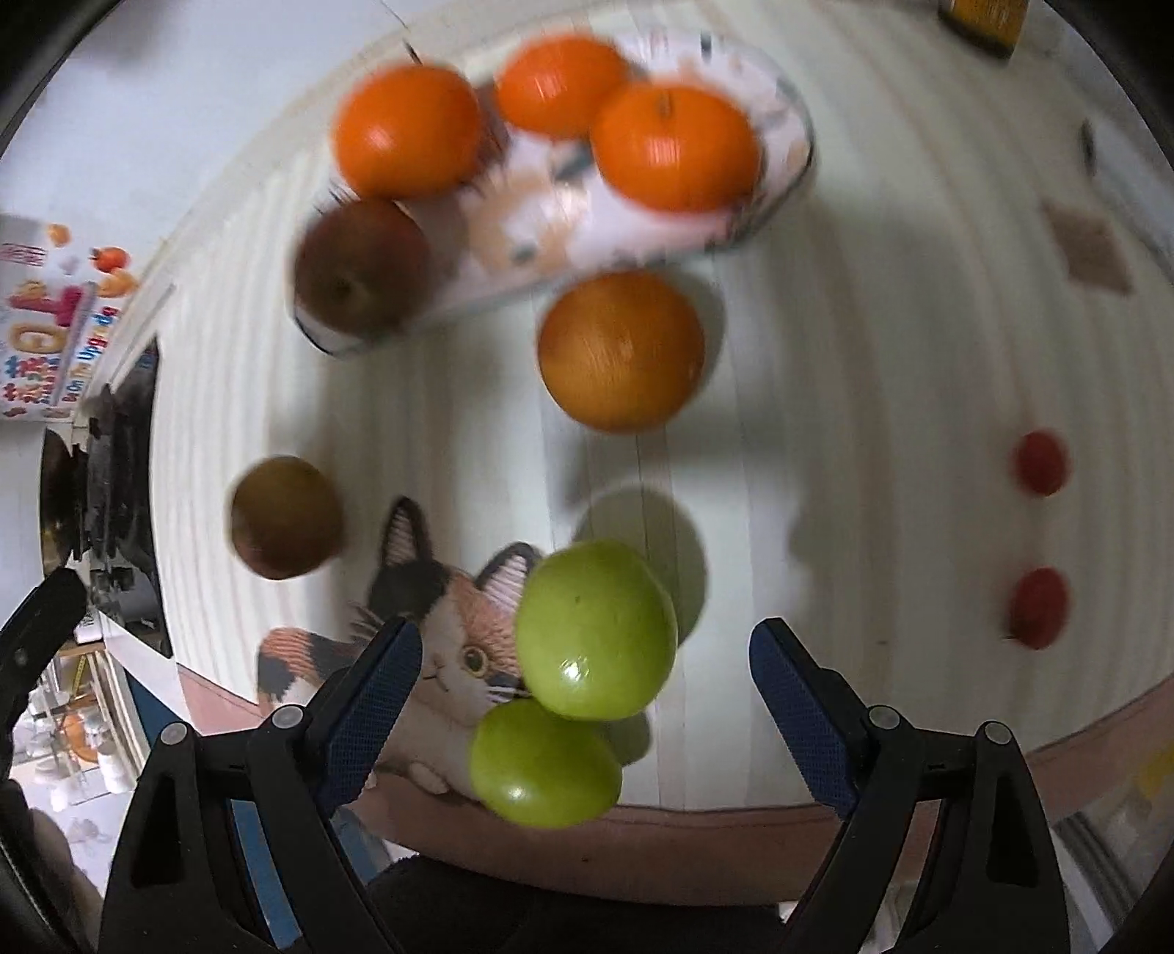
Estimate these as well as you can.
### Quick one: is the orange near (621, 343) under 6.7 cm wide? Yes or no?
yes

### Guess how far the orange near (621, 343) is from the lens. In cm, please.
12.1 cm

